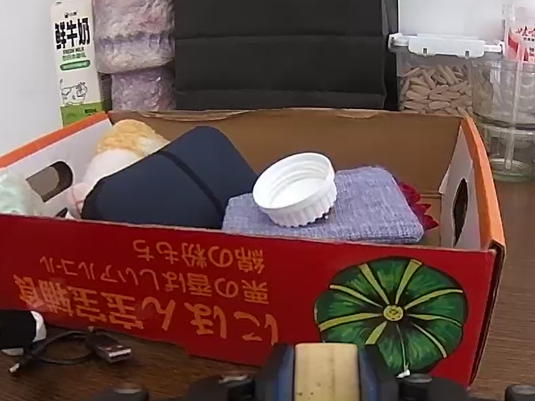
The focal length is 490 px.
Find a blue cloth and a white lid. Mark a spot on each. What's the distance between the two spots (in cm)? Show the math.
Blue cloth: pixel (371, 210), depth ≈ 25.3 cm
White lid: pixel (293, 189), depth ≈ 24.5 cm
Offset in the image plane ≈ 4.1 cm
Depth offset = 25.3 - 24.5 = 0.8 cm
Straight-line distance = √(offset in the image plane² + depth offset²) = √(4.1² + 0.8²) = 4.2 cm
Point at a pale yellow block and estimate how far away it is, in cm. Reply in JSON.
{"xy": [326, 368], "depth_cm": 11.9}
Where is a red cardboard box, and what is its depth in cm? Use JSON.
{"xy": [216, 294], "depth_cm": 20.1}
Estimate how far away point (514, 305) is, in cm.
26.2
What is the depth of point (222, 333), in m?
0.212
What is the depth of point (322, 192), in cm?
23.2
